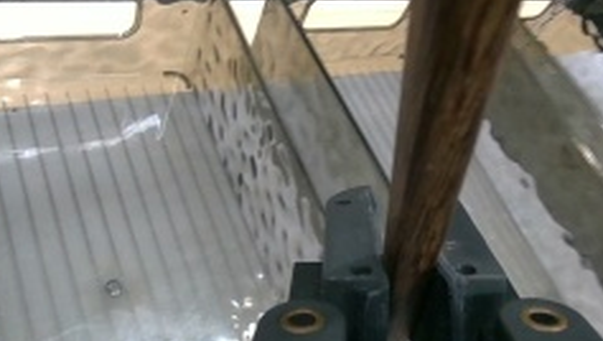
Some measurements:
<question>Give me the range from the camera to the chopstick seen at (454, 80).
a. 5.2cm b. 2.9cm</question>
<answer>a</answer>
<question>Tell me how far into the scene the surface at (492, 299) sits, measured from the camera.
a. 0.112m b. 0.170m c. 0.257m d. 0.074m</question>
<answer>d</answer>
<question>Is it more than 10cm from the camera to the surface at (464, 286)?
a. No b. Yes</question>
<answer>a</answer>
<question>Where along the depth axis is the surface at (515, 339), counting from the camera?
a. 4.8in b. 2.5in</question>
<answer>b</answer>
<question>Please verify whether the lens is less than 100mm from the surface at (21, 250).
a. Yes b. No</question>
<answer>b</answer>
